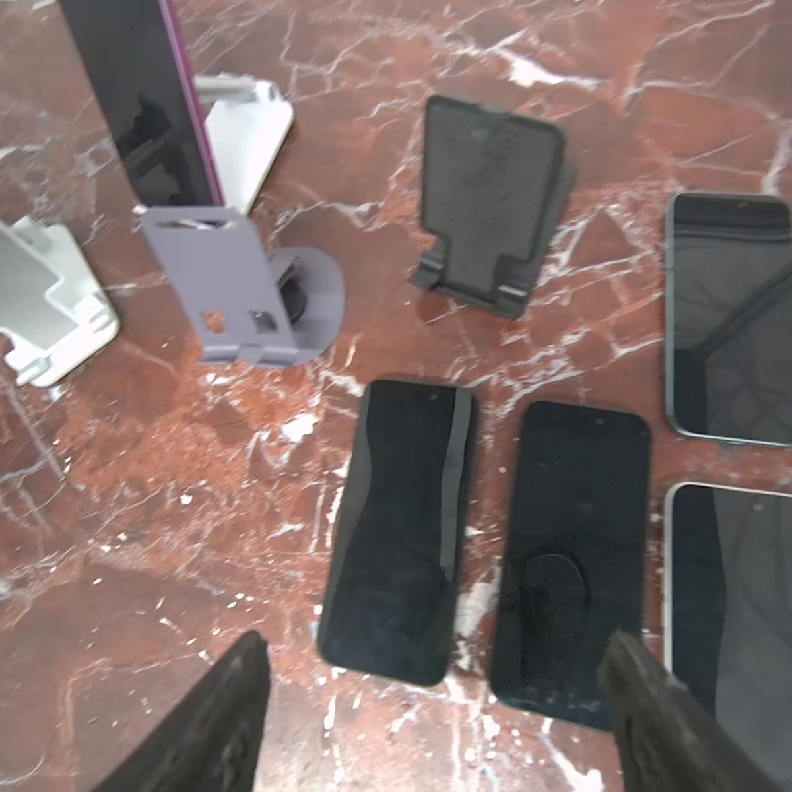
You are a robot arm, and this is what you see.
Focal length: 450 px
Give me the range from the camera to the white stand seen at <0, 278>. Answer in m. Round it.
approx. 0.26 meters
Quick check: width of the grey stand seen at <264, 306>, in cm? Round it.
approx. 10 centimeters
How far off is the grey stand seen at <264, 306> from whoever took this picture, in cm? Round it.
approx. 24 centimeters
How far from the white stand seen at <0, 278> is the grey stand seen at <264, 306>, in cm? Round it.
approx. 16 centimeters
